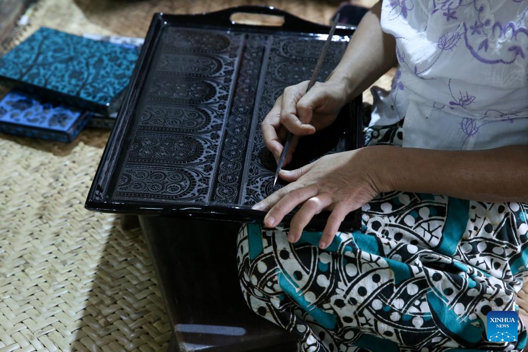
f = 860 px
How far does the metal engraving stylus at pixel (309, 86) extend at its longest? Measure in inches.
9.8 inches
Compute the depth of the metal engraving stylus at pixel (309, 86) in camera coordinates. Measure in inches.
47.9 inches
